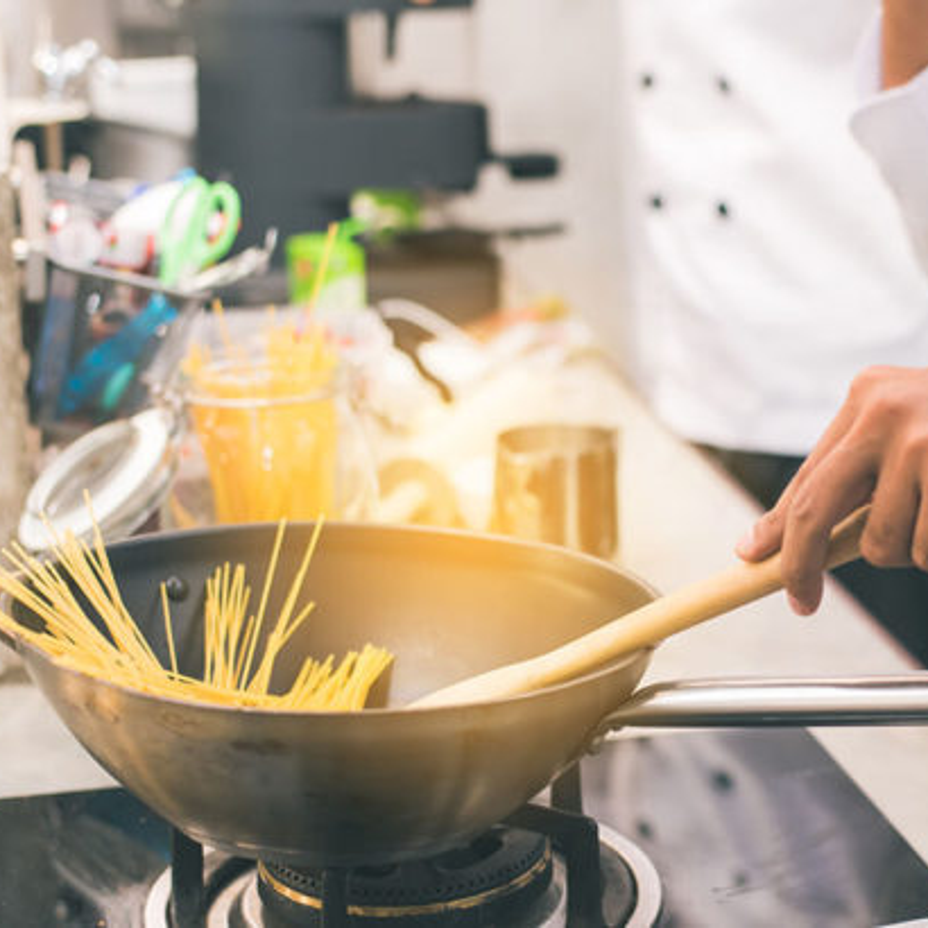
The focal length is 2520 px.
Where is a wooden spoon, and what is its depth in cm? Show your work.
Position in the image: (646, 625)
Edge pixels: (415, 702), (863, 526)
Span in pixels = √((863 − 415)² + (702 − 526)²) = 481 px
Physical span ≈ 22.7 cm
Depth = focal length × physical span ÷ span in pixels = 2520 × 22.7 ÷ 481 = 118.9 cm
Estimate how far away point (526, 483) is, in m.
1.641
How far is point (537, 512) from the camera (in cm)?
164.6
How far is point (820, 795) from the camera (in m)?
1.349
